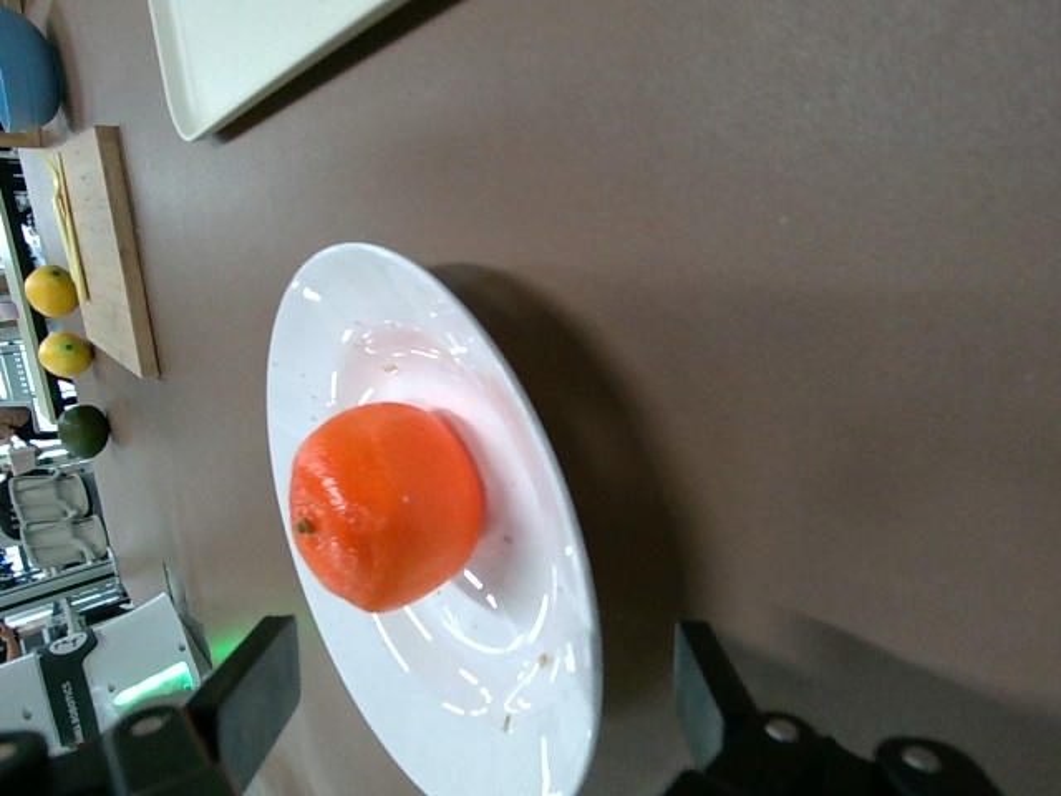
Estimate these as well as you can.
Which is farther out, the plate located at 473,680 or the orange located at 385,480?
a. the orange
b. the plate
b. the plate
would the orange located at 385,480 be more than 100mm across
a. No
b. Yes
a. No
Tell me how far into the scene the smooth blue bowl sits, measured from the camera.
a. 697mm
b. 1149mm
a. 697mm
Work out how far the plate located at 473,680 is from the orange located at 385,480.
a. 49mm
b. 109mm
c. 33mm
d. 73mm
b. 109mm
